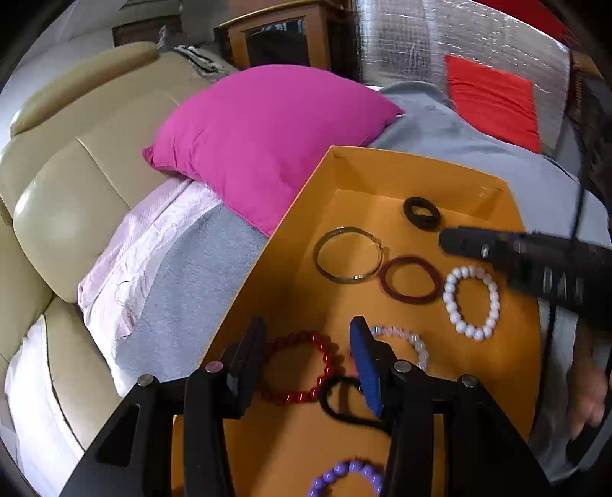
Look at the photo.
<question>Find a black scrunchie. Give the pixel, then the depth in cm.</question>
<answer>(422, 212), 22.7 centimetres</answer>
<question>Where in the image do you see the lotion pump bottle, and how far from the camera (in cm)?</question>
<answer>No lotion pump bottle visible</answer>
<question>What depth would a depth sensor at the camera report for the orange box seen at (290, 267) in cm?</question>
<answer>About 19.7 centimetres</answer>
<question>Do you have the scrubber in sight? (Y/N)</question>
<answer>N</answer>
